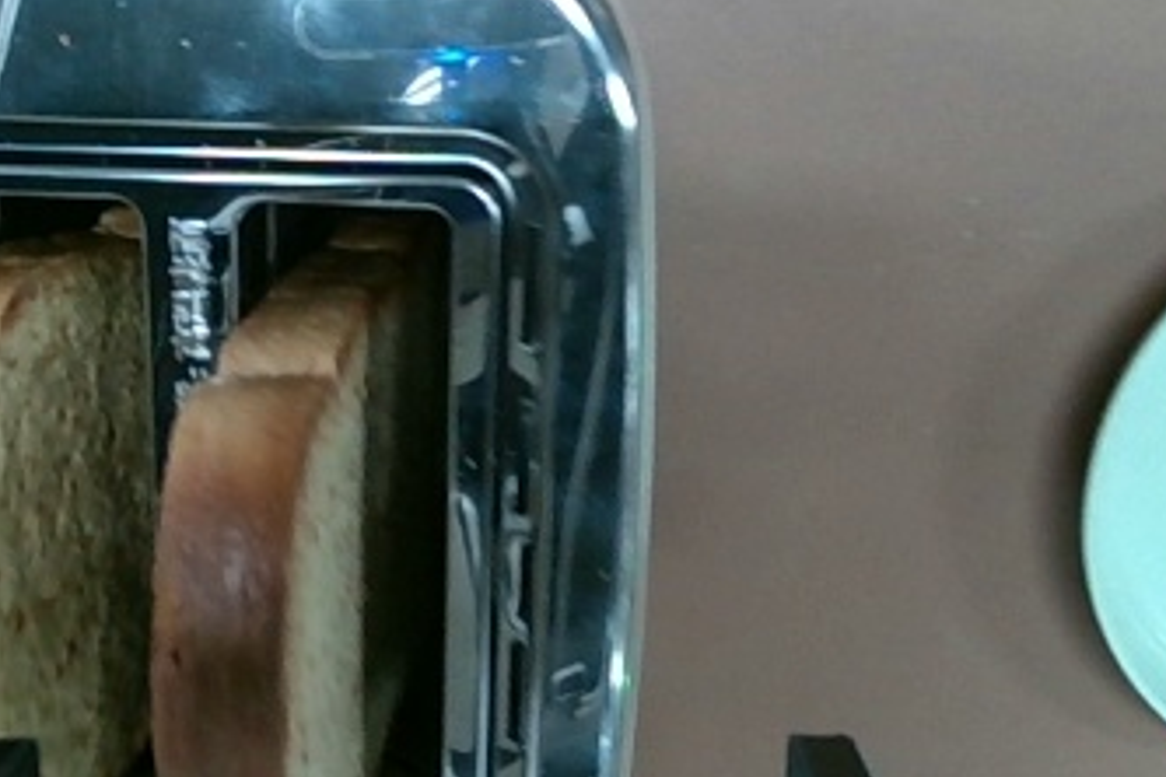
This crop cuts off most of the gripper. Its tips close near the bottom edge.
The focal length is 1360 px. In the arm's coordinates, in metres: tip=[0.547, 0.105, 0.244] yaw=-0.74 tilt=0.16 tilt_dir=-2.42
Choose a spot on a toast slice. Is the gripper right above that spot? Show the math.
Toast slice: pixel (299, 533)
Where the gripper would land: (449, 510)
Error right in the picture ~ -0.020 m
Error up in the picture ~ 0.013 m
Picture right, in the arm's axes = (cos(yaw), sin(yaw)) = (cos(-0.74), sin(-0.74)) = (0.738, -0.674)
Picture up, in the arm's axes = (-sin(yaw), cos(yaw)) = (0.674, 0.738)
Move = error right * picture right + error up * picture up = -0.020 * (0.738, -0.674) + 0.013 * (0.674, 0.738) = (-0.006, 0.023) m
Target = tip + move = (0.547, 0.105) + (-0.006, 0.023) = (0.541, 0.128) m
Length of the move = sqrt((-0.006)**2 + 0.023**2) = 0.024 m
Lined up (within 0.02 m)? 0.024 >= 0.02, so no
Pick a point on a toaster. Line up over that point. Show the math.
Toaster: pixel (229, 43)
Where the gripper would land: (449, 510)
Error right in the picture ~ -0.032 m
Error up in the picture ~ 0.081 m
Picture right, in the arm's axes = (cos(yaw), sin(yaw)) = (cos(-0.74), sin(-0.74)) = (0.738, -0.674)
Picture up, in the arm's axes = (-sin(yaw), cos(yaw)) = (0.674, 0.738)
Move = error right * picture right + error up * picture up = -0.032 * (0.738, -0.674) + 0.081 * (0.674, 0.738) = (0.031, 0.081) m
Target = tip + move = (0.547, 0.105) + (0.031, 0.081) = (0.578, 0.186) m
Length of the move = sqrt(0.031**2 + 0.081**2) = 0.087 m
Lined up before the move (within 0.02 m)? 0.087 >= 0.02, so no
